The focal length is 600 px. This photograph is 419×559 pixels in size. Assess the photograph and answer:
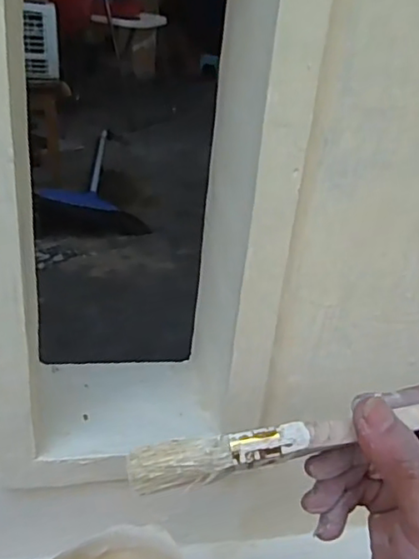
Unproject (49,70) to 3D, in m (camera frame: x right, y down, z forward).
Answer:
(-0.465, -0.603, 1.794)

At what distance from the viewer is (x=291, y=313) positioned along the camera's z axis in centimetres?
44.4

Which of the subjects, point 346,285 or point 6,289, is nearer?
point 6,289

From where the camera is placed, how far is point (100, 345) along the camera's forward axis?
1135 millimetres

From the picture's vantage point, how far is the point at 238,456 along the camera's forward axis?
0.245m

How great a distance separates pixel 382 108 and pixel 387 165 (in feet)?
0.125

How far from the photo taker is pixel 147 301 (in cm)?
134.8

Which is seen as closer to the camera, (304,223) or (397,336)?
(304,223)

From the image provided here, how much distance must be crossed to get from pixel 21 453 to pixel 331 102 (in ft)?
1.099

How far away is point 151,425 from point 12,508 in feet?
0.429

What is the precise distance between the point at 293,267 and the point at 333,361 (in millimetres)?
97

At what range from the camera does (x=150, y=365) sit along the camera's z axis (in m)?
0.580

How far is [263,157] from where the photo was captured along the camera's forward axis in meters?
0.385

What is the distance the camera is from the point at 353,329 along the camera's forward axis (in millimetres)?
468

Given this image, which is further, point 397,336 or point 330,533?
point 397,336

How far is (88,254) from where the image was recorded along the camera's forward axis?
5.011 ft

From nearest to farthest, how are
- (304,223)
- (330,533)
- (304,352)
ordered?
(330,533)
(304,223)
(304,352)

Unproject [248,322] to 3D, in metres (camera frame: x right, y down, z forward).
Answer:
(0.029, 0.032, 0.433)

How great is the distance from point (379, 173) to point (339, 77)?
7.2cm

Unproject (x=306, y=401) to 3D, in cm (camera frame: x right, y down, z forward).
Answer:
(8.1, 10.2, 48.6)

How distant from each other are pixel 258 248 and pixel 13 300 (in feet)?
0.543

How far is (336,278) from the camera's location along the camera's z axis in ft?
1.454

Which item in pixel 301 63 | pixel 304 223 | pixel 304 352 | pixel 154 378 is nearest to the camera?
pixel 301 63
